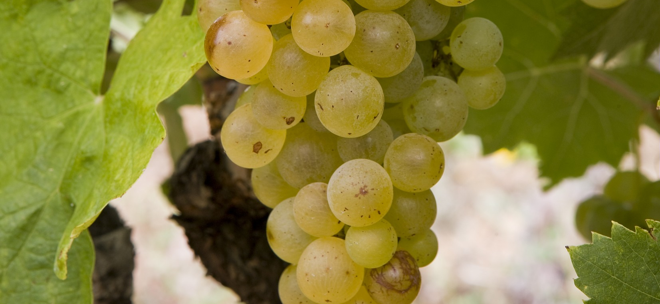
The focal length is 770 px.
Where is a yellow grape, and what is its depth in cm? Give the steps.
Location: (237, 45)
Edge pixels: (207, 34), (269, 57)
Size in the image = √((269 - 207)² + (57 - 34)²) = 66 px
Real size ≈ 1.5 cm
Distance from the camera = focal length × real size / size in the image = 770 × 1.5 / 66 = 17.5 cm
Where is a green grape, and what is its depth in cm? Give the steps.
Location: (349, 102)
Edge pixels: (342, 65), (355, 137)
Size in the image = √((355 - 342)² + (137 - 65)²) = 73 px
Real size ≈ 1.6 cm
Distance from the camera = focal length × real size / size in the image = 770 × 1.6 / 73 = 16.9 cm
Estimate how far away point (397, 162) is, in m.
0.179
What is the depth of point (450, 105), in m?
0.188
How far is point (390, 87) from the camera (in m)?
0.185
